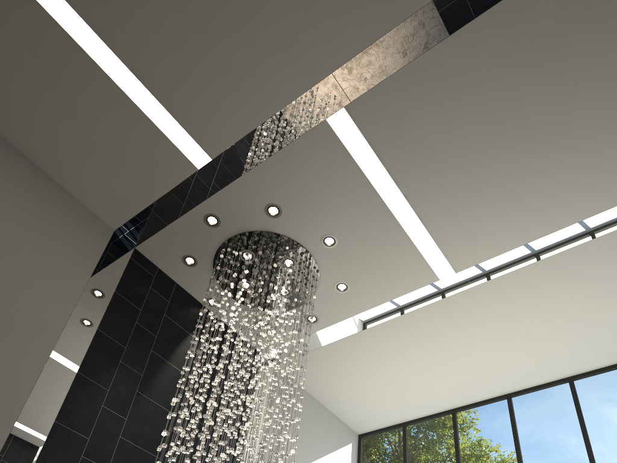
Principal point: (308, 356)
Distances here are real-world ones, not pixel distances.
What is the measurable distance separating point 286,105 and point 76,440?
3617 millimetres

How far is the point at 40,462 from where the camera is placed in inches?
177

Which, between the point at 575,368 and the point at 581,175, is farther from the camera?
the point at 575,368

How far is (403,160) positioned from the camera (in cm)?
498

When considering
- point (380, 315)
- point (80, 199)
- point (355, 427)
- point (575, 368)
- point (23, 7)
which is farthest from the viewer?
point (355, 427)

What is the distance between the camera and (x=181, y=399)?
6021 mm

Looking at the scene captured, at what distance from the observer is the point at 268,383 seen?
7.47m

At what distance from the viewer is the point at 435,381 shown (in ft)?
25.2

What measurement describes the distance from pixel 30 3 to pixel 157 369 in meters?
3.48

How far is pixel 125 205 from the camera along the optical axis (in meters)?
5.72

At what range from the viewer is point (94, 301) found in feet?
17.9

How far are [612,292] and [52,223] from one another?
6233 millimetres

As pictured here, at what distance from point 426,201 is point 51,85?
3703mm

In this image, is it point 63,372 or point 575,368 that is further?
point 575,368

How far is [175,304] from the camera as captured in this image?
6.44 metres

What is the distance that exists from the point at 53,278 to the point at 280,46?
120 inches

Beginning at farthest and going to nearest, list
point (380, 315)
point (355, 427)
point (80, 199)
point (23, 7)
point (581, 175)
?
point (355, 427), point (380, 315), point (80, 199), point (581, 175), point (23, 7)

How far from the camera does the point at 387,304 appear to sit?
6518mm

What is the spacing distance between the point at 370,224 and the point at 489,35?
2.02 m

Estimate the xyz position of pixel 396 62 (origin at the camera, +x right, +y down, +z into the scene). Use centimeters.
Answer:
(73, -243, 431)

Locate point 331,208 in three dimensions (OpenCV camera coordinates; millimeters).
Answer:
(239, -1559, 5493)

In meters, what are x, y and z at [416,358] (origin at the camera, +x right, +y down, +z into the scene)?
(1.52, 0.03, 7.30)

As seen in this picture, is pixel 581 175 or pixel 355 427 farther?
pixel 355 427
